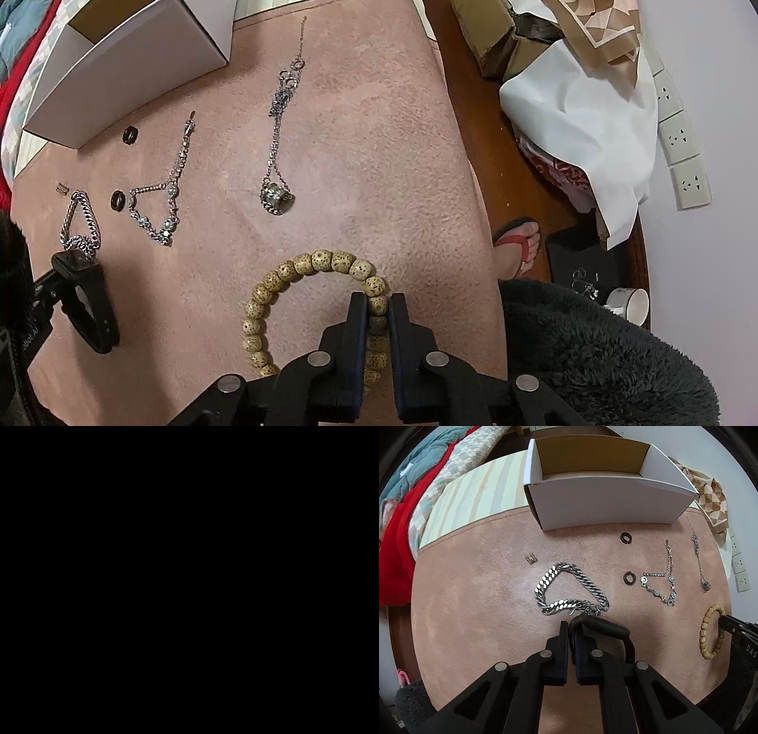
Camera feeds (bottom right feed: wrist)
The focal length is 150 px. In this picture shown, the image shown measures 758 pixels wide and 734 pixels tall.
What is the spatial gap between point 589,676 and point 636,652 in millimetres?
90

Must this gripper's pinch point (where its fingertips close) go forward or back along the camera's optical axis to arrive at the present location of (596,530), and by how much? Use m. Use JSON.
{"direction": "forward", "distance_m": 0.023}

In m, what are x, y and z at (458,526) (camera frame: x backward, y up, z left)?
(-0.165, 0.094, 0.176)

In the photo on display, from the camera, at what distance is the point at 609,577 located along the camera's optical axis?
142 millimetres

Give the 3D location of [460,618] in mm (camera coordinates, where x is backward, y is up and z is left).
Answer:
(-137, -39, 132)

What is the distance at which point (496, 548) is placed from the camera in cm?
15.3

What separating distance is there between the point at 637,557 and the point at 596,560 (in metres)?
0.047

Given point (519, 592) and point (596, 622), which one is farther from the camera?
point (519, 592)

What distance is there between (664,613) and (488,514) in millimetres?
258

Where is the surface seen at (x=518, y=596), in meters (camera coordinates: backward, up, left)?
(-0.140, -0.010, 0.052)

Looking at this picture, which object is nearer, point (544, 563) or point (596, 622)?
point (596, 622)

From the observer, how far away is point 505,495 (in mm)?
172

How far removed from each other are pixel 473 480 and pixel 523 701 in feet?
1.178

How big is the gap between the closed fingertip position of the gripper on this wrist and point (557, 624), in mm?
12

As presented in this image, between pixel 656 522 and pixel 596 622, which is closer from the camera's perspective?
pixel 596 622

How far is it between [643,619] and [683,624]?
0.060 metres

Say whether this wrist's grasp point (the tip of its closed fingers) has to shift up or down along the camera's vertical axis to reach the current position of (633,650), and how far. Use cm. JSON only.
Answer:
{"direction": "down", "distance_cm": 2.3}

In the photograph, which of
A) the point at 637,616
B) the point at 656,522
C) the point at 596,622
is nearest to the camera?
the point at 596,622

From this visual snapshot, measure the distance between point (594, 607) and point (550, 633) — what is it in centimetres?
4.9

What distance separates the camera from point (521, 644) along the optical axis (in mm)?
130

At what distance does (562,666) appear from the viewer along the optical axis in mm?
66

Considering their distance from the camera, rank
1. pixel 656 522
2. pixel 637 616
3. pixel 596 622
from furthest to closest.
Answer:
pixel 656 522, pixel 637 616, pixel 596 622

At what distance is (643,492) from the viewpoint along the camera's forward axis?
10.4cm

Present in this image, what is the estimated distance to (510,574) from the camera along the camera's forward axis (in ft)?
0.477

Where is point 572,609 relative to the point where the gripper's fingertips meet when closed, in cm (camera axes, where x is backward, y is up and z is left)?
(-0.6, 1.3, -0.3)

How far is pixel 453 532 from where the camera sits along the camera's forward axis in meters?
0.163

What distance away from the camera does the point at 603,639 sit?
12.9cm
